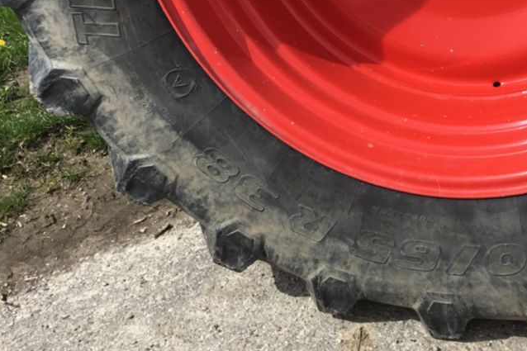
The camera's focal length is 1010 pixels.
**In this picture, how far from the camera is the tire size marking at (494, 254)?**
5 feet

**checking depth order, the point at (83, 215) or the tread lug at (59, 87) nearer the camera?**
the tread lug at (59, 87)

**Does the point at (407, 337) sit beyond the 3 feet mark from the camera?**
yes

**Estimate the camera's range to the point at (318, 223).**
5 feet

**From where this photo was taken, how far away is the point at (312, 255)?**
5 feet

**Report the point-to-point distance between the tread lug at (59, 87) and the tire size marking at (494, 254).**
2 feet

